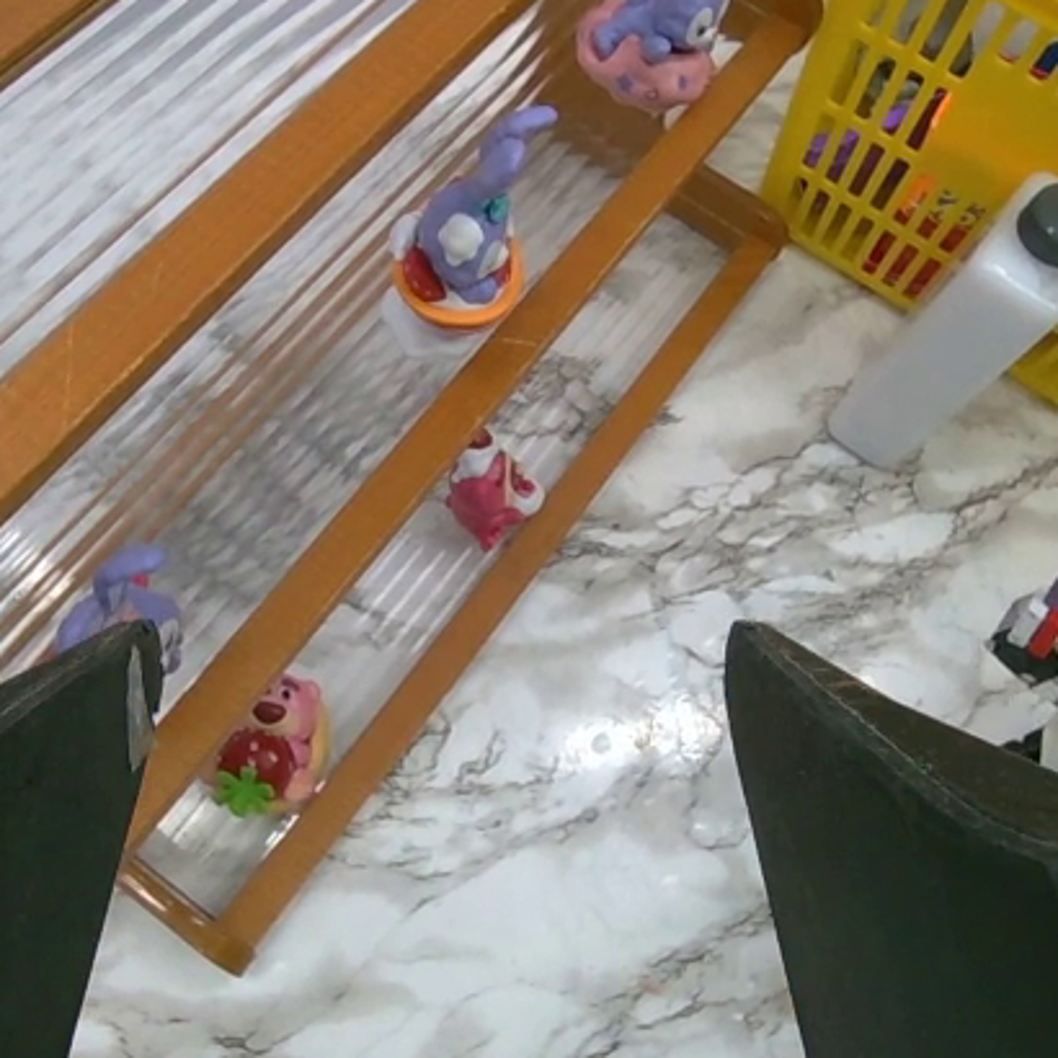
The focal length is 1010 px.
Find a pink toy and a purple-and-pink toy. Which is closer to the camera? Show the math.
Pink toy: at (494, 496), depth ≈ 47.7 cm
Purple-and-pink toy: at (643, 42), depth ≈ 41.9 cm
Compare the depths: 41.9 < 47.7
Closer to the camera: purple-and-pink toy
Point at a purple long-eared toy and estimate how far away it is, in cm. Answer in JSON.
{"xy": [122, 599], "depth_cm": 28.8}
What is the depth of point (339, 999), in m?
0.447
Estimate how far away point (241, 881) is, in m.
0.450
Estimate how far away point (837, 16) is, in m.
0.473
